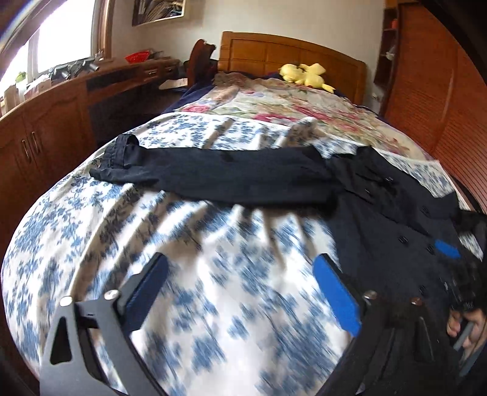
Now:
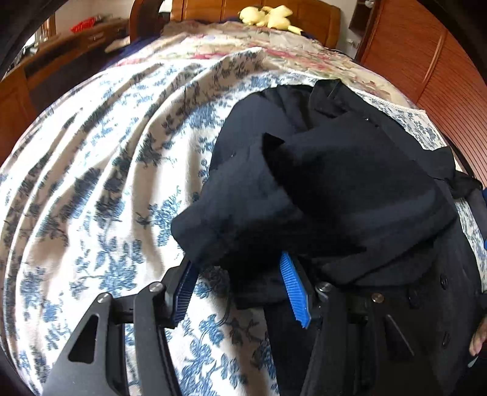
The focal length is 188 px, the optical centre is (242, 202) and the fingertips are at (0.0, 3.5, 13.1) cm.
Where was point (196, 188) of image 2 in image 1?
[301, 223]
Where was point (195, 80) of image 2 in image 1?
[278, 145]
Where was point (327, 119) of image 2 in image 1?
[364, 181]
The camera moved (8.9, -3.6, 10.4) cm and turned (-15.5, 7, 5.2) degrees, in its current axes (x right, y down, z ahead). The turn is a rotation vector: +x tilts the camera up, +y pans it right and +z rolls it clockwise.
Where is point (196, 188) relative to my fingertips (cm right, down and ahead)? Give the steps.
Same point in image 1: (301, 223)
Lens distortion: small
With the camera's turn undone = (301, 223) rotated by (15.5, -7, -5.2) degrees = (276, 168)
Parallax in x = 276 - 196 = 80 px
Pixels from centre = 276 - 242 = 34 px
Depth = (focal length * move right - pixels from centre * move ahead) / parallax = (188 * 8.9 - 34 * 10.4) / 80 = (1673.2 - 353.6) / 80 = 1319.6 / 80 = 16.5 cm
Right of the camera = (x - centre x) * depth / focal length = (196 - 242) * 16.5 / 188 = -4.0 cm
Down from the camera = (y - centre y) * depth / focal length = (188 - 202) * 16.5 / 188 = -1.2 cm
From the fingertips = (right, down, depth) - fingertips = (-4.0, -1.2, 16.5) - (0.0, 3.5, 13.1) = (-4.0, -4.7, 3.4) cm
Between the fingers? no
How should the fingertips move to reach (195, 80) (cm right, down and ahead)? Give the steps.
Same point in image 1: (278, 145)
Lens distortion: too large to triangulate
Depth ~ 24.6 cm
Right of the camera ~ -7.4 cm
Down from the camera ~ -19.4 cm
From the fingertips = (right, down, depth) - fingertips = (-7.4, -19.4, 24.6) - (0.0, 3.5, 13.1) = (-7.4, -22.9, 11.5) cm
Between the fingers? no
